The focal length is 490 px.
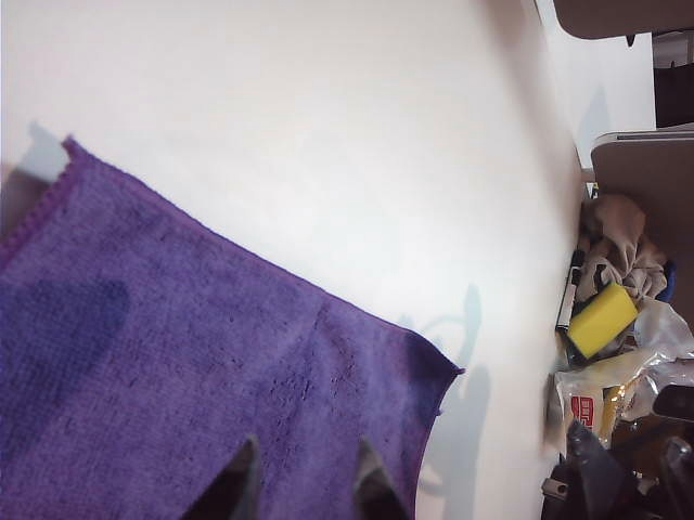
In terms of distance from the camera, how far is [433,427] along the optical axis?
0.393 meters

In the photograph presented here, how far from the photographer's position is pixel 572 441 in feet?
0.872

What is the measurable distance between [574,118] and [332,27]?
1.810 ft

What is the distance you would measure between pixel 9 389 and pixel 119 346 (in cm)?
3.1

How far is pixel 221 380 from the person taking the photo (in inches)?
7.62

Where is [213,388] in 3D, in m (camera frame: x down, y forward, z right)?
(0.049, 0.190, -0.055)

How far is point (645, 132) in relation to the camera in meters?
0.657

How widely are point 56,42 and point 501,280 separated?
0.434m

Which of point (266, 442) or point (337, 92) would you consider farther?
point (337, 92)

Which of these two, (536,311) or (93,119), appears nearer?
(93,119)

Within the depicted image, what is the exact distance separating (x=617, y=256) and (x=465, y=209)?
46.9cm

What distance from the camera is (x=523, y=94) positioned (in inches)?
19.62

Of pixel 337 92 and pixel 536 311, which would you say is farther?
pixel 536 311

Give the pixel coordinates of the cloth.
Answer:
[194,401]

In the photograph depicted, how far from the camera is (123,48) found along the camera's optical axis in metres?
0.160

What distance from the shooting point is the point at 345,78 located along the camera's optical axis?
25.7cm

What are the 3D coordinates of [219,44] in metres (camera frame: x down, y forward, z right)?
(-0.083, 0.190, -0.053)

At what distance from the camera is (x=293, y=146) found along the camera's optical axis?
0.754ft
